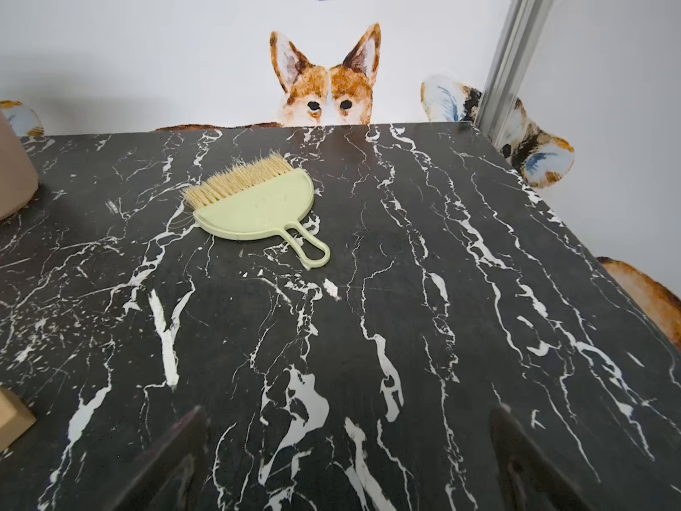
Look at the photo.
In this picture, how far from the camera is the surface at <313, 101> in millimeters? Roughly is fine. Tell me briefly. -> It's roughly 422 millimeters from the lens.
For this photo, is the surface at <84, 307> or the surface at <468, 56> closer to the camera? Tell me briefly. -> Closer: the surface at <84, 307>
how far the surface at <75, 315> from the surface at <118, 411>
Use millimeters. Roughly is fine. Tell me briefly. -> Just about 86 millimeters.
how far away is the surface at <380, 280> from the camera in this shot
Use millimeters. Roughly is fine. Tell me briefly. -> 229 millimeters, roughly.
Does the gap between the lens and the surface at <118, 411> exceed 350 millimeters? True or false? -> false
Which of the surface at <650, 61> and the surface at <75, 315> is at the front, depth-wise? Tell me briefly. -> The nearer one is the surface at <75, 315>.
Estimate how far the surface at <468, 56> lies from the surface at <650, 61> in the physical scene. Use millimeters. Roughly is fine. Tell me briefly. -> About 206 millimeters, straight-line.
